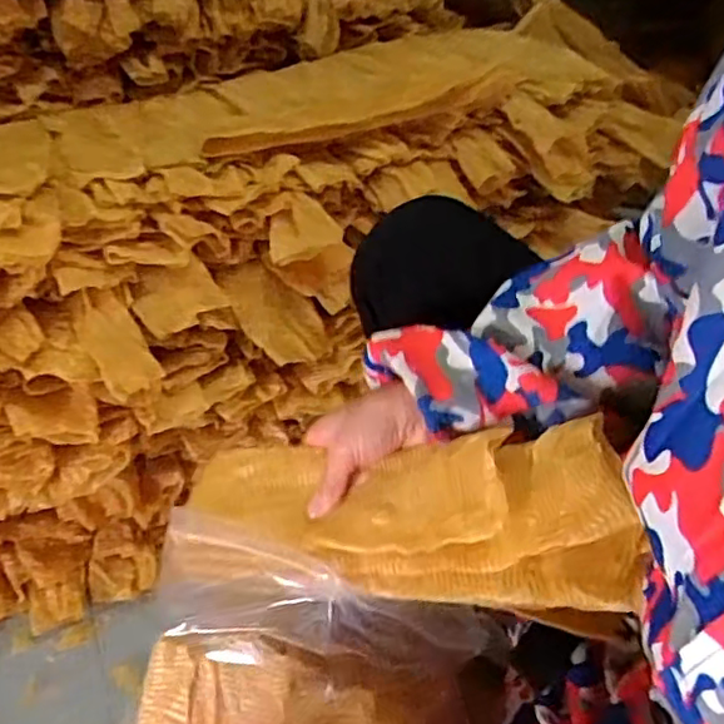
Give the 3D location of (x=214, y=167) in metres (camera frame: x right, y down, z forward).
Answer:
(-0.151, -0.200, 0.740)

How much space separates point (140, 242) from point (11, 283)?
0.12m

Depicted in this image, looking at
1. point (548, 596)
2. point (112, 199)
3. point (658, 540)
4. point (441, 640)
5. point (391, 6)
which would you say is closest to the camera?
point (658, 540)

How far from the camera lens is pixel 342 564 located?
0.46 m

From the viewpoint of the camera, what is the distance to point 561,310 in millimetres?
464

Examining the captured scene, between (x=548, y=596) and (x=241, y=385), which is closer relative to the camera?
(x=548, y=596)

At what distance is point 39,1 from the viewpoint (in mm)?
882

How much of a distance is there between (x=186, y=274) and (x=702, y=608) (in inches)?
21.69

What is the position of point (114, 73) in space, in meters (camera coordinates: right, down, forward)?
(-0.321, -0.375, 0.936)

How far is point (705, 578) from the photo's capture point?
10.82 inches

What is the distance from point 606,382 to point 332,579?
212 mm

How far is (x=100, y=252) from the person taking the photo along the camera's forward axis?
0.68 metres

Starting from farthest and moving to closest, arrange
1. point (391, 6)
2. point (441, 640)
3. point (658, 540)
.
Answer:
point (391, 6) > point (441, 640) > point (658, 540)

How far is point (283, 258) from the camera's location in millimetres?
707

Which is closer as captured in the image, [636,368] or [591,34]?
[636,368]

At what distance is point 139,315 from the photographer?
684 millimetres

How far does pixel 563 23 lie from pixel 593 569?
931 millimetres

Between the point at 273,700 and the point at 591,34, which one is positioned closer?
the point at 273,700

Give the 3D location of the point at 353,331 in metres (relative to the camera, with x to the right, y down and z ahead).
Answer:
(-0.009, -0.032, 0.760)

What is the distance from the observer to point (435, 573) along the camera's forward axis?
432 mm

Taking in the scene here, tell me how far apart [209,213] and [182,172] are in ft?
0.20

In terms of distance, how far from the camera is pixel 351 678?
0.49 meters

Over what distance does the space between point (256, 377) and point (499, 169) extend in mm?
340
